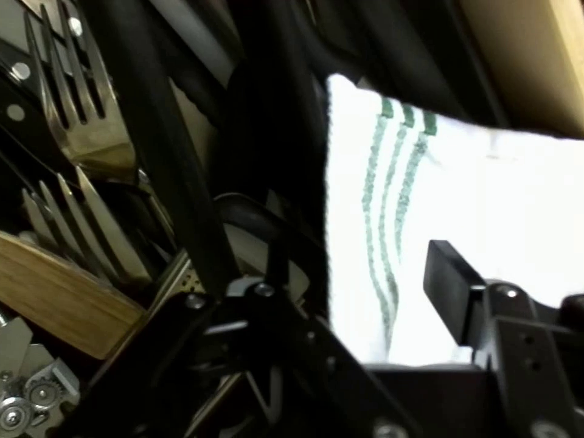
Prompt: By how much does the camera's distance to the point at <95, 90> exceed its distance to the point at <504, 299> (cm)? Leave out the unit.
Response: 6.1

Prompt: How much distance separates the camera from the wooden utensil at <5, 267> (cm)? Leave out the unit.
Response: 19.9

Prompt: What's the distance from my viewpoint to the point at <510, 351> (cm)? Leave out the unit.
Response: 9.4

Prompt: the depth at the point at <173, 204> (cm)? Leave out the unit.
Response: 15.2

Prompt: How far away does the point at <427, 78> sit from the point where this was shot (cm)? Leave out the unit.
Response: 19.9

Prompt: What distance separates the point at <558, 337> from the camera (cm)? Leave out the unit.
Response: 11.4

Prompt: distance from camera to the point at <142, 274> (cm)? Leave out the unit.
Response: 21.4

